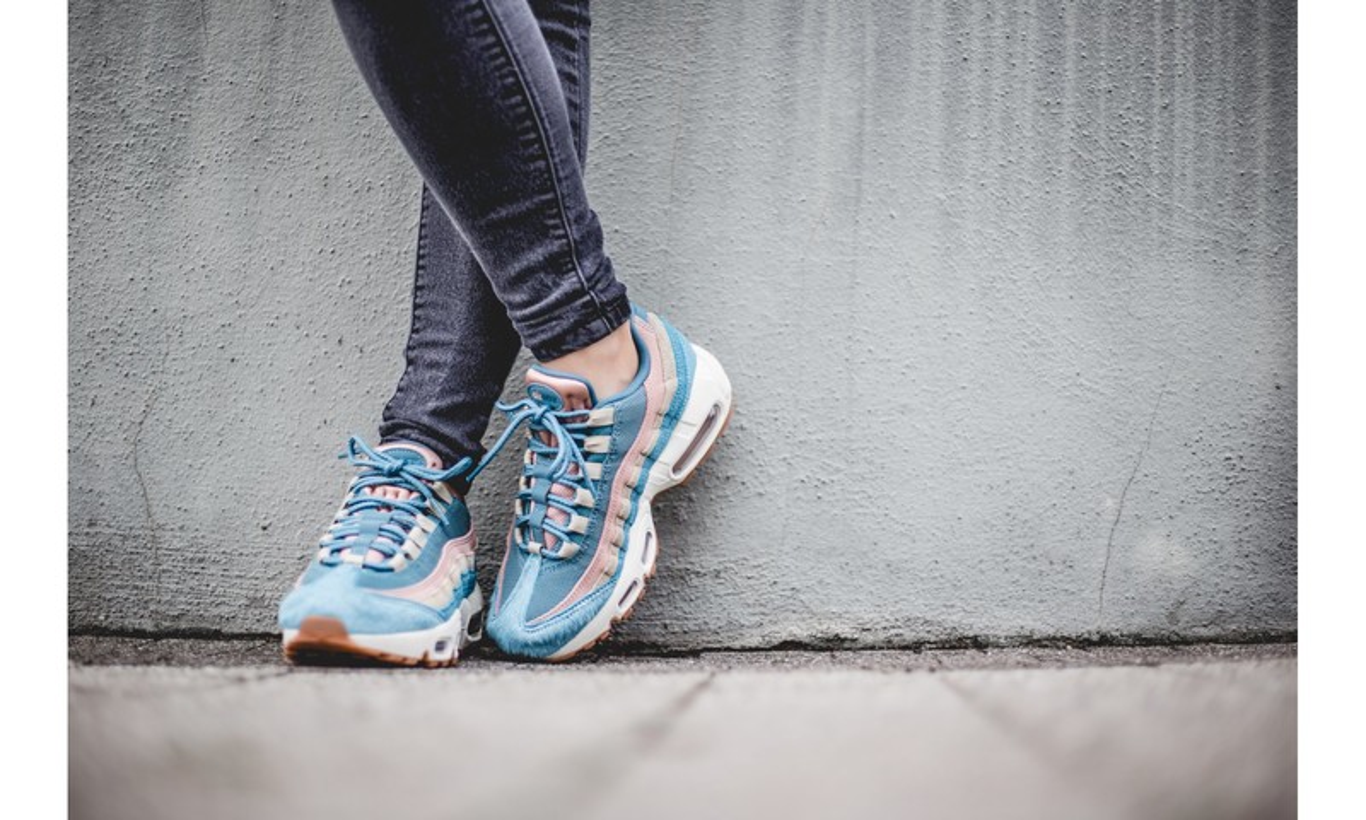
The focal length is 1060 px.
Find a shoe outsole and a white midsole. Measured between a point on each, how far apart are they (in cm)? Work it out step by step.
Shoe outsole: at (356, 653), depth ≈ 63.0 cm
White midsole: at (659, 482), depth ≈ 72.0 cm
Difference across the image ≈ 20.2 cm
Depth difference = 72.0 - 63.0 = 9.0 cm
Straight-line distance = √(difference across the image² + depth difference²) = √(20.2² + 9.0²) = 22.1 cm
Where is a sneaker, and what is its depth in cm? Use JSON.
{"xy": [600, 489], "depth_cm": 69.7}
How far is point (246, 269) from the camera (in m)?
0.83
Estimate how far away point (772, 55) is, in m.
0.81
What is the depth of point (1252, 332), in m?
0.82
